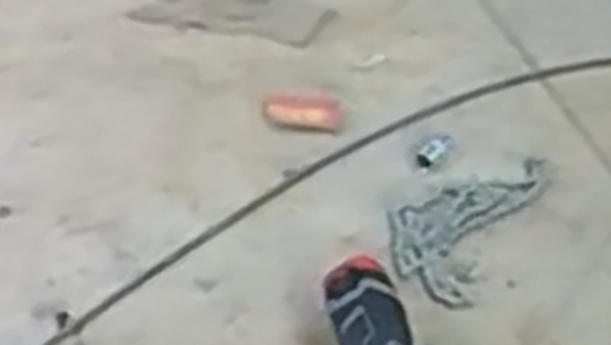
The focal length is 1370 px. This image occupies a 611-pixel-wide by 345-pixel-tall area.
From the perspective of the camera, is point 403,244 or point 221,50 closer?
point 403,244

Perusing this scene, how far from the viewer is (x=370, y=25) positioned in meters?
1.378

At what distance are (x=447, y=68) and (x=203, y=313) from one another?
1.346ft

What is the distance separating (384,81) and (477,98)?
0.092 meters

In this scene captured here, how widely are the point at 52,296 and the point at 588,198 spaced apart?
0.456m

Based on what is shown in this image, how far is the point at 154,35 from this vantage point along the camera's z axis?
132.8 centimetres

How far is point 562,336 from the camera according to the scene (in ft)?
3.446

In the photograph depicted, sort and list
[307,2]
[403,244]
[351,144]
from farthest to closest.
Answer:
[307,2] > [351,144] > [403,244]

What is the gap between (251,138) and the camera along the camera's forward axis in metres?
1.247

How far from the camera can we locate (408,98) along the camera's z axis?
129.6 centimetres

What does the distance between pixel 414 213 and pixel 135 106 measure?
11.31 inches

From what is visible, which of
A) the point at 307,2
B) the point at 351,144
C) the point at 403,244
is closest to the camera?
the point at 403,244

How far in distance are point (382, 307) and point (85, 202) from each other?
1.025ft

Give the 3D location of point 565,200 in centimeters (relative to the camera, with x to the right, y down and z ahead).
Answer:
(22.5, 2.4, 116.9)

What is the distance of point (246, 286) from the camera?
109.8 cm

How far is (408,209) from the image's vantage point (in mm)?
1146

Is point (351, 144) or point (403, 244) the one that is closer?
point (403, 244)

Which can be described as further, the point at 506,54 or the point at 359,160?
the point at 506,54

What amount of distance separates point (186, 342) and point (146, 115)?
0.907 ft

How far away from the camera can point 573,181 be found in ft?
3.886

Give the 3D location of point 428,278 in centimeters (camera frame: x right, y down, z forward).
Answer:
(9.8, 8.5, 108.9)

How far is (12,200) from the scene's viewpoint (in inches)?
45.75

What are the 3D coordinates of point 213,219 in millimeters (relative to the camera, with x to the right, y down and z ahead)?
(-77, 40, 1158)
